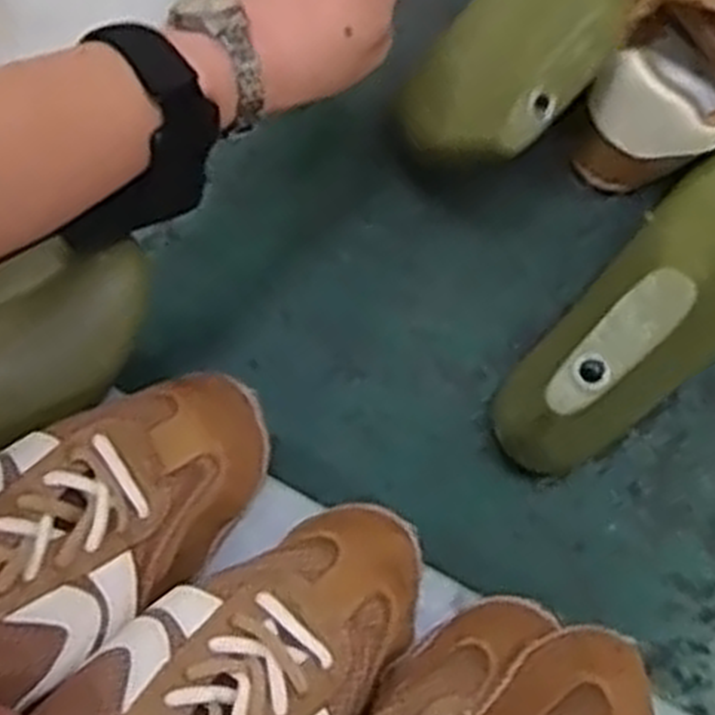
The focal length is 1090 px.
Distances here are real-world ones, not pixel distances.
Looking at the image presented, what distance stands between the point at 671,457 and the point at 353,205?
0.215m

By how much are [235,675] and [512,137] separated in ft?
0.927

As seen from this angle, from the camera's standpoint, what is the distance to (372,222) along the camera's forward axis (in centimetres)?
60.5

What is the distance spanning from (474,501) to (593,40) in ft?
0.764

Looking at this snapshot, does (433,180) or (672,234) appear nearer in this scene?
(672,234)

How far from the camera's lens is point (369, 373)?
578mm

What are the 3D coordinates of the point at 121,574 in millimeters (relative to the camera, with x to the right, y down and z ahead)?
(-100, 92, 453)

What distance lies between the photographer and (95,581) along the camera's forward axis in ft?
1.469

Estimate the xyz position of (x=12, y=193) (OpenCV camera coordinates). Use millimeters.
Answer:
(-121, -58, 374)

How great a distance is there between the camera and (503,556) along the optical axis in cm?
55.3

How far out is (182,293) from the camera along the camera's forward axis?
0.587 metres

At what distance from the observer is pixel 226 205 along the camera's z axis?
0.595 meters

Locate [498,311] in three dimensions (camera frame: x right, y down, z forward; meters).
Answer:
(0.076, -0.025, 0.595)

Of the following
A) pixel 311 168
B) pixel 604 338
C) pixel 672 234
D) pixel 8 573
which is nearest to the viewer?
pixel 8 573

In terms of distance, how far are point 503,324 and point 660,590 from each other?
6.18 inches

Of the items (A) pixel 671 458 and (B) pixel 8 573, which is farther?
(A) pixel 671 458

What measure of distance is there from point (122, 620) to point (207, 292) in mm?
203

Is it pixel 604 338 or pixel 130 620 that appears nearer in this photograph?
pixel 130 620

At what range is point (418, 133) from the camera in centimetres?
55.8

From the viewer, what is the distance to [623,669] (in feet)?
1.475

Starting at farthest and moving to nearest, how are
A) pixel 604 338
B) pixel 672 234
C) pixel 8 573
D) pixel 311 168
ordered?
pixel 311 168 → pixel 672 234 → pixel 604 338 → pixel 8 573

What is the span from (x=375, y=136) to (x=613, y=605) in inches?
11.06

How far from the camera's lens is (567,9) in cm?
52.4
